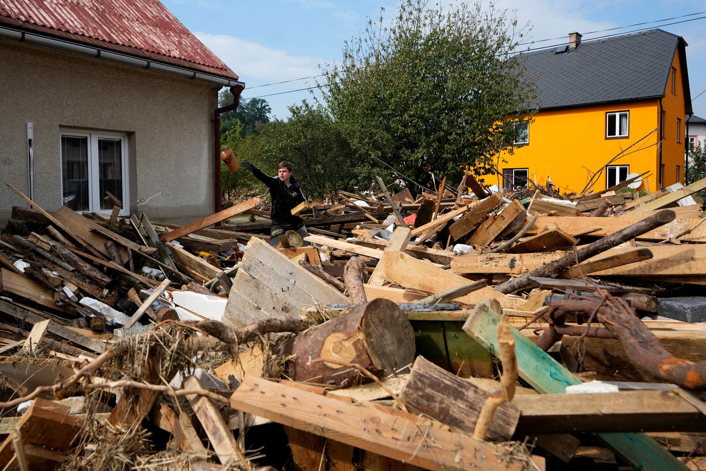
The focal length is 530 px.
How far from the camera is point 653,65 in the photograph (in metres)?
29.0

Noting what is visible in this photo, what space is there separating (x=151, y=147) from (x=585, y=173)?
84.3ft

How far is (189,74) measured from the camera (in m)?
9.75

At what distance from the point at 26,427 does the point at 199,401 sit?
0.88m

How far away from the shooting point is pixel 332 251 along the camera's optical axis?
23.4 feet

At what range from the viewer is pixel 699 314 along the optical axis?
3916 mm

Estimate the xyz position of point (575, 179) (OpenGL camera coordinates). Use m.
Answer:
(12.44, 3.13, -29.81)

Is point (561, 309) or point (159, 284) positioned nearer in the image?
point (561, 309)

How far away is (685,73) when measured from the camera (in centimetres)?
3312

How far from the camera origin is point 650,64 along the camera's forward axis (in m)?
29.1

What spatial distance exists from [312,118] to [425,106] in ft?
13.3

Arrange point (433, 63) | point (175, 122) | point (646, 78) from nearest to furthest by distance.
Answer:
point (175, 122) < point (433, 63) < point (646, 78)

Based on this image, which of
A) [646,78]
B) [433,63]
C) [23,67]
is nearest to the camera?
[23,67]

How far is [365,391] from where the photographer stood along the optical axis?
262cm

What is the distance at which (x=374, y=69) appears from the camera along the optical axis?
1970 centimetres

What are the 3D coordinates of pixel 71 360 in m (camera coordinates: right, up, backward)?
(-2.38, -1.06, -4.52)

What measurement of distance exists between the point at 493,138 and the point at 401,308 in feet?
57.9

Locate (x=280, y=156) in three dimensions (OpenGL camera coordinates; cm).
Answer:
(-266, 291, -1956)

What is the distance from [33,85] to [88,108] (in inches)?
35.0

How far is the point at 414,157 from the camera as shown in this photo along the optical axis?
18.9 meters

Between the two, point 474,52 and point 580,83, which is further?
point 580,83

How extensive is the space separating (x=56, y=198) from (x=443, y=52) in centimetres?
1442
